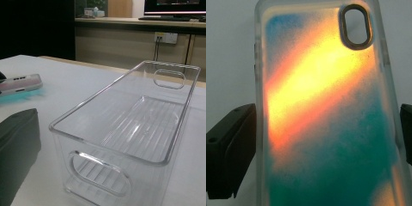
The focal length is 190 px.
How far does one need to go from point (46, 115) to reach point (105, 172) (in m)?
0.161

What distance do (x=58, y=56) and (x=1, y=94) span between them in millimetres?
1096

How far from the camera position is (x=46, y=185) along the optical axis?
0.641ft

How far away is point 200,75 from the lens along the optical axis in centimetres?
143.4

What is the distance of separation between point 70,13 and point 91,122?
4.502 feet

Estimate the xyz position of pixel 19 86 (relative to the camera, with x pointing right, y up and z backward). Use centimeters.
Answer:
(-16.7, 3.4, -38.1)

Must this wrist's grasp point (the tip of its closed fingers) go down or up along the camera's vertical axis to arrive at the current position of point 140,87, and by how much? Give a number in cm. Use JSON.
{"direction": "up", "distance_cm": 3.5}

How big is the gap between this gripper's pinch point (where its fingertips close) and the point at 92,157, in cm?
5.2

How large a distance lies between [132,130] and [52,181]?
129 mm

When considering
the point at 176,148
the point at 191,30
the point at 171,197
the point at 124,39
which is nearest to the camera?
the point at 171,197

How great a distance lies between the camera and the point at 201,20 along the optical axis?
4.726 ft

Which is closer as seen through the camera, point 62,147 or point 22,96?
point 62,147

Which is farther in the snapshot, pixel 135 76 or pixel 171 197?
pixel 135 76

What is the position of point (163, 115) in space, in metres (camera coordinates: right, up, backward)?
(0.101, -0.021, -0.308)

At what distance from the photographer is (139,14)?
87.19 inches

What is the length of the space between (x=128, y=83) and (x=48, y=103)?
161 mm

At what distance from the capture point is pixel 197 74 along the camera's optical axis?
0.907ft

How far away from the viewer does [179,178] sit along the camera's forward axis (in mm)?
196

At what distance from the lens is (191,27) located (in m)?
1.271

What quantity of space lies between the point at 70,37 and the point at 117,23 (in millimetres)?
400

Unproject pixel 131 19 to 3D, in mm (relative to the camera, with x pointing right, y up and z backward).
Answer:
(243, 705, -1557)

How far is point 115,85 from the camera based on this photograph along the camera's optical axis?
0.820ft

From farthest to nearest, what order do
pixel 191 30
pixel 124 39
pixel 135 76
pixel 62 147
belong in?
pixel 124 39 > pixel 191 30 > pixel 135 76 > pixel 62 147

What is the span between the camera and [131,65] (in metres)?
1.648

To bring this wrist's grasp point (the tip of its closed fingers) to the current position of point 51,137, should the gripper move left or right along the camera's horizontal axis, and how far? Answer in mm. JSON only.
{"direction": "left", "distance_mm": 87}

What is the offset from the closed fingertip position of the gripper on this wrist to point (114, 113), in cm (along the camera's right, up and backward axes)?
(0.3, -0.9, -15.9)

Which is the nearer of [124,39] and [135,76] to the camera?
[135,76]
